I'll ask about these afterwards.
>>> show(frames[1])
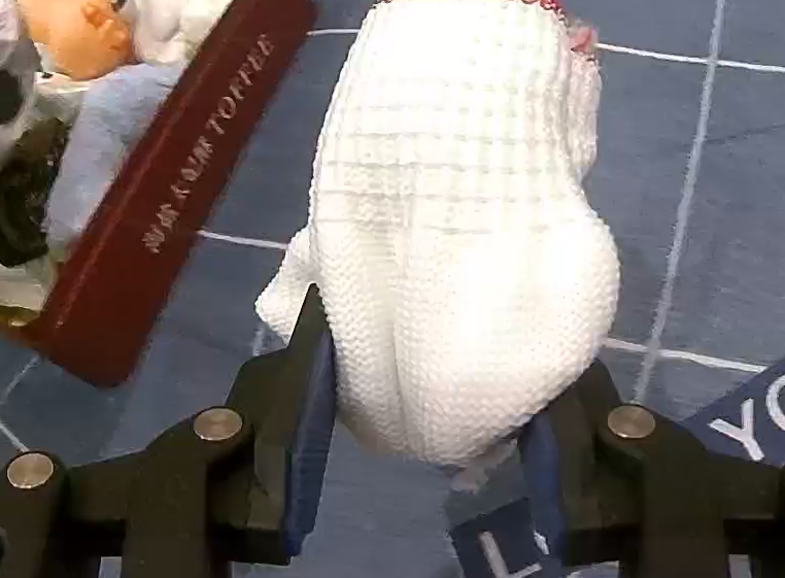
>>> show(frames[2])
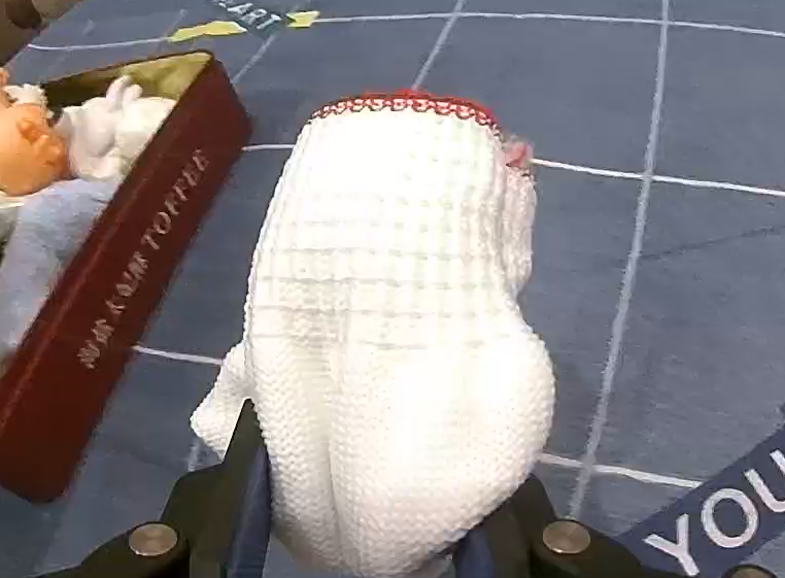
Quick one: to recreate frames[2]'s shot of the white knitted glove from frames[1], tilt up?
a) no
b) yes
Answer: b
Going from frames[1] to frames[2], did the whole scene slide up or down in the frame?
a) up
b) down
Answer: b
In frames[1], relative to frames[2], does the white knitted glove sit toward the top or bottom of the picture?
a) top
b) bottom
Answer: a
